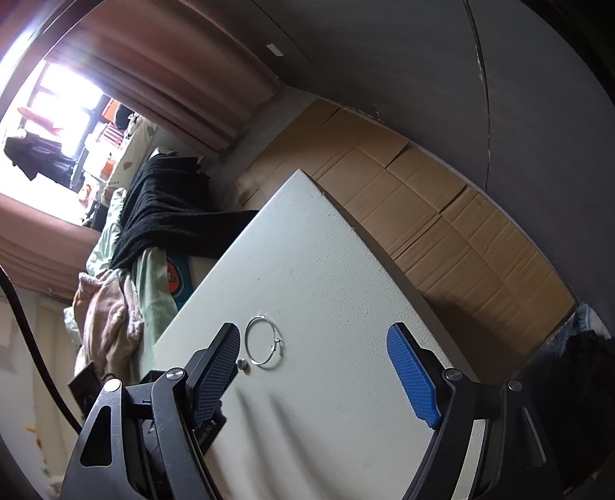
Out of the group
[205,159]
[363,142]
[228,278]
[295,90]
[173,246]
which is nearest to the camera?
[228,278]

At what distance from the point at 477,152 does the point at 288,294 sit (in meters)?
0.523

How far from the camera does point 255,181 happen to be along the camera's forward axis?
1.092 meters

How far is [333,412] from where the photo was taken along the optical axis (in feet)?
0.538

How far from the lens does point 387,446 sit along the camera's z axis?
0.130 metres

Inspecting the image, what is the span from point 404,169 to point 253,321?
0.651 meters

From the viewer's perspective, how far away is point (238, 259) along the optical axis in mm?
278

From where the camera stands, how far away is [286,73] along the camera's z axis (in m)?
0.990

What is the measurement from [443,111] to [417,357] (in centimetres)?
55.1

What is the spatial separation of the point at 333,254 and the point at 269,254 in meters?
0.079

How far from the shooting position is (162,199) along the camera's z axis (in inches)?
30.13

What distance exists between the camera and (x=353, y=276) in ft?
0.607

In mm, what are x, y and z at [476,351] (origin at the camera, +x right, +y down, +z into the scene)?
(386, 201, 425)

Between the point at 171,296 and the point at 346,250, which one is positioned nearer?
the point at 346,250

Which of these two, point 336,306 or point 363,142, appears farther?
point 363,142

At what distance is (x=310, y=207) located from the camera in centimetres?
22.9

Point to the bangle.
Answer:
(264,345)

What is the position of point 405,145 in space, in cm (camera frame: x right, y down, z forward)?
(31.6, -39.9, 67.2)
